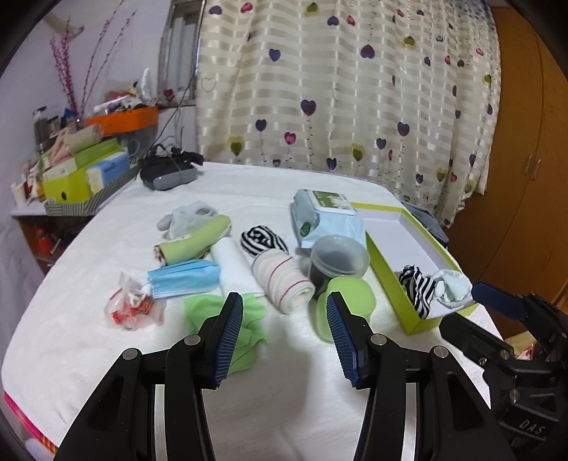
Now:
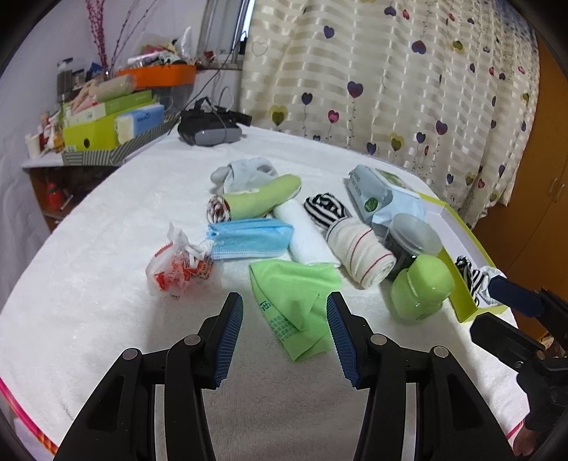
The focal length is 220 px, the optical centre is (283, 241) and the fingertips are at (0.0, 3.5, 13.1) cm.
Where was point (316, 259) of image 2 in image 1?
[238, 291]
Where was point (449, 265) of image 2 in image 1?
[384, 280]
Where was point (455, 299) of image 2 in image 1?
[400, 312]
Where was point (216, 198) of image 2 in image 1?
[156, 247]
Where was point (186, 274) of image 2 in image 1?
[132, 312]
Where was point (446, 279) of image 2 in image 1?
[365, 299]
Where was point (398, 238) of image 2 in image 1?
[315, 263]
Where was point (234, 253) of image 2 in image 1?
[170, 292]
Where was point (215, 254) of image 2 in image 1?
[155, 294]
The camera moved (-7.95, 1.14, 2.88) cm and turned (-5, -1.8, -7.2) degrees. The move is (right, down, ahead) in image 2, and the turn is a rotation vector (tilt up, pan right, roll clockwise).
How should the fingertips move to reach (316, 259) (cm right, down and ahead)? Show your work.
Same point in image 1: (238, 291)
Lens distortion: small
With the camera's turn undone = (238, 291) rotated by (5, 1.8, 7.2) degrees = (241, 266)
Disparity in x = 241 − 316 = -75 px
Pixels from centre = 241 − 283 = -42 px
Depth = (focal length × move right − pixels from centre × move ahead) / disparity = (220 × (-7.95) − (-42) × 2.88) / (-75) = (-1749 − (-120.96)) / (-75) = -1628.04 / (-75) = 21.7 cm
Right of the camera = (x − centre x) × depth / focal length = (316 − 283) × 21.7 / 220 = 3.3 cm
Down from the camera = (y − centre y) × depth / focal length = (259 − 241) × 21.7 / 220 = 1.8 cm
From the fingertips = (right, down, depth) − fingertips = (3.3, 1.8, 21.7) − (0.0, 3.5, 13.1) = (3.3, -1.7, 8.6) cm
Would closing now pinch that exact spot? no
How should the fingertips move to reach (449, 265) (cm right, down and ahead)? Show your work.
Same point in image 1: (384, 280)
Lens distortion: too large to triangulate
Estimated depth ≈ 23.4 cm
Right of the camera ≈ 22.5 cm
Down from the camera ≈ 3.3 cm
From the fingertips = (right, down, depth) − fingertips = (22.5, 3.3, 23.4) − (0.0, 3.5, 13.1) = (22.5, -0.2, 10.3) cm
Would closing now pinch that exact spot? no
